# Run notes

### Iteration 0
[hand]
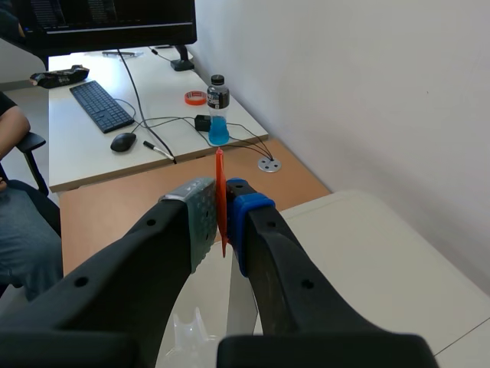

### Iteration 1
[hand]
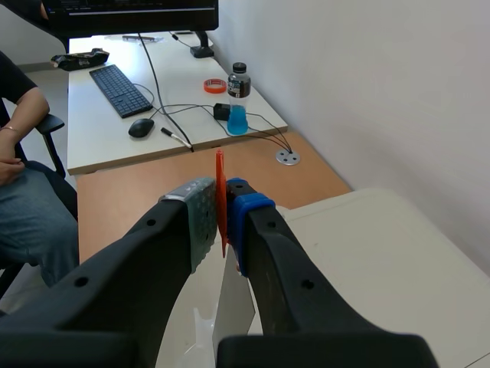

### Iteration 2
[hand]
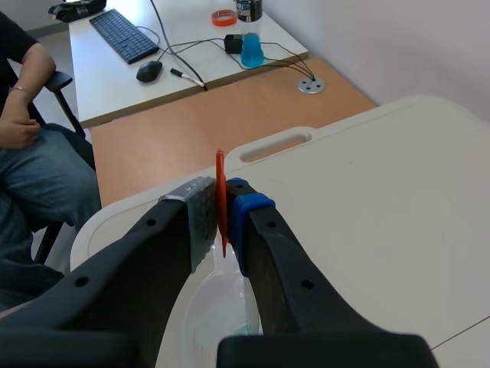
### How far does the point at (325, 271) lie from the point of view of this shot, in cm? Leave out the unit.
30.1

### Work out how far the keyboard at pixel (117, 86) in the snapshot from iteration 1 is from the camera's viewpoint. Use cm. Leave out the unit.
116.3

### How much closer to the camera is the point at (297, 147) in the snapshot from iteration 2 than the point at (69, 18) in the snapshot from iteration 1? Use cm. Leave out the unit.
64.3

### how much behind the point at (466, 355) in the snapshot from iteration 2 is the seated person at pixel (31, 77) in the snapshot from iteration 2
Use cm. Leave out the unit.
74.2

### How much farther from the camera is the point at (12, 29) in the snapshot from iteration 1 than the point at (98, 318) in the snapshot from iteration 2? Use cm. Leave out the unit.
250.8

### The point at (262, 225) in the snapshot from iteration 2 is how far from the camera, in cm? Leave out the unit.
9.1

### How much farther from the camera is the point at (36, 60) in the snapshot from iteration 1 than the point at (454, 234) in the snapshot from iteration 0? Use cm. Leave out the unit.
219.3

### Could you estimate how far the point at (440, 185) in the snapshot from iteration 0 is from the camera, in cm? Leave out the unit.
57.1

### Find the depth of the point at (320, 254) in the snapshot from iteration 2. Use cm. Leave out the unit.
31.1

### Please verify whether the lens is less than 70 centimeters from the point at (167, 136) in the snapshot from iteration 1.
No.

